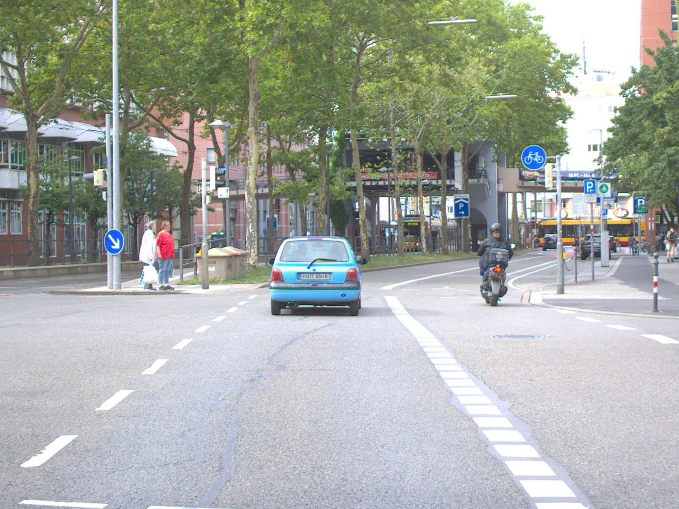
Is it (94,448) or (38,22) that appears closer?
(94,448)

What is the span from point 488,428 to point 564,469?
171cm

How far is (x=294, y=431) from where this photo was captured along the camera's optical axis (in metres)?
10.9

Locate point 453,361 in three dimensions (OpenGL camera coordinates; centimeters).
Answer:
(123, -114, -1613)

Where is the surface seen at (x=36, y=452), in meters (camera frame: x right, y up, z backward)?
(-1.96, -1.28, -9.76)

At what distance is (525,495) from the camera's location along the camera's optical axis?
330 inches

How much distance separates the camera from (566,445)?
10.3 metres

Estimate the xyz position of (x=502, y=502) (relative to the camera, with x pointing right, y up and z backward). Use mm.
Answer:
(900, -1358, -8255)

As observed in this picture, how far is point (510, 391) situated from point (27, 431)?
4572mm

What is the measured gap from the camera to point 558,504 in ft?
26.7

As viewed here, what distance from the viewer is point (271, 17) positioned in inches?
1630

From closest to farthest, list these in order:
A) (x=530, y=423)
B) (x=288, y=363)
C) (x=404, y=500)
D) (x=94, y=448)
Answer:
(x=404, y=500) < (x=94, y=448) < (x=530, y=423) < (x=288, y=363)

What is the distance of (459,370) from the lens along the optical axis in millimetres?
15331

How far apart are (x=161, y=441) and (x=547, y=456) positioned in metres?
2.66

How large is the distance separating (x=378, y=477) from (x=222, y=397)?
4.24m

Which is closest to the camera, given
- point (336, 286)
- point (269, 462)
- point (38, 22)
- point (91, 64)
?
point (269, 462)

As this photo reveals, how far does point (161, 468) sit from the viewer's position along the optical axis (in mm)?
9249

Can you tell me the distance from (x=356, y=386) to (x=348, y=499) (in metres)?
5.59

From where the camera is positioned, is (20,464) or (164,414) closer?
(20,464)

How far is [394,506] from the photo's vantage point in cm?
812

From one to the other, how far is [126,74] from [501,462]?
57319 mm

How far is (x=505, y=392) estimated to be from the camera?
1343 cm
